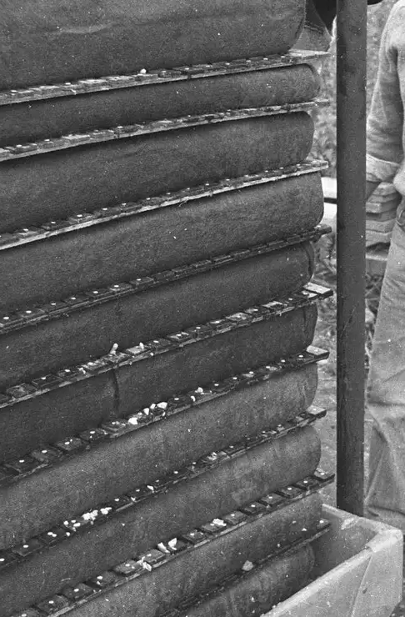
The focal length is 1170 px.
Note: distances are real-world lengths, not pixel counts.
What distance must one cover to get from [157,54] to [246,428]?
85 cm

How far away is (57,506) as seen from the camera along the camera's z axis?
2261 millimetres

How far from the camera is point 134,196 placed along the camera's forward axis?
7.65ft

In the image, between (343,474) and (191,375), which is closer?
(191,375)

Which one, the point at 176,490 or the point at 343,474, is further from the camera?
the point at 343,474

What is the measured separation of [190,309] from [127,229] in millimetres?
261

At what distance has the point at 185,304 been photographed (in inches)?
96.9

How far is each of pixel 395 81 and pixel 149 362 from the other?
1624mm

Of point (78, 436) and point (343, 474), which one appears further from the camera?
point (343, 474)

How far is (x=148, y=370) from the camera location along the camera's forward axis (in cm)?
240

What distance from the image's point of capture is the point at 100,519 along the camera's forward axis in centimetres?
232

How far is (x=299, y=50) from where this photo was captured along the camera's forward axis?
2.74 metres

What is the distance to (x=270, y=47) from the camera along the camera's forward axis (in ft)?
8.39

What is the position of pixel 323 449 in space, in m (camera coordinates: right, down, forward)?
(0.49, 0.57, 4.73)

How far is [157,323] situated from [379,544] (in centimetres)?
84

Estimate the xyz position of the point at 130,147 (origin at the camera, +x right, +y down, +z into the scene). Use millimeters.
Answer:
(-141, -315, 2293)

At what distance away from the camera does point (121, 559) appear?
241cm

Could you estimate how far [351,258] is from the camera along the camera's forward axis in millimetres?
2881

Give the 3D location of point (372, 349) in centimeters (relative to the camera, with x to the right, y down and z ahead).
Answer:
(54, 13, 368)

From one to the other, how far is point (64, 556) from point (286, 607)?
56cm

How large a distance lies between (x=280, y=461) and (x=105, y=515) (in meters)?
0.53
